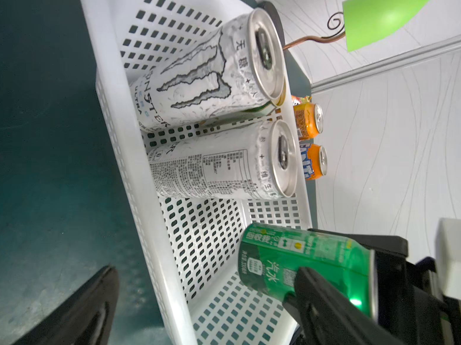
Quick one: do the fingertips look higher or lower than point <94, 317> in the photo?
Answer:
higher
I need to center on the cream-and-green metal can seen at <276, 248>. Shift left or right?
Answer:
right
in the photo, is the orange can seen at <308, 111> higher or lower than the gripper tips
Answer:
higher
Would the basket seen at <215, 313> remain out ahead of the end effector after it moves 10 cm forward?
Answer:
no
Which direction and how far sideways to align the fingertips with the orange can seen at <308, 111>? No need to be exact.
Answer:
right by 18 cm
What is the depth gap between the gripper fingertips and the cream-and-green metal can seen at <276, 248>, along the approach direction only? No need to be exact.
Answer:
around 5 cm
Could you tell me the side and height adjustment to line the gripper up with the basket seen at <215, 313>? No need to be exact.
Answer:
right by 1 cm, down by 18 cm
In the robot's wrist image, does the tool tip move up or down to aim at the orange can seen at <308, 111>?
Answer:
up
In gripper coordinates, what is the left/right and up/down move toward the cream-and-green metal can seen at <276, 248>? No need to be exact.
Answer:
right by 5 cm, down by 4 cm
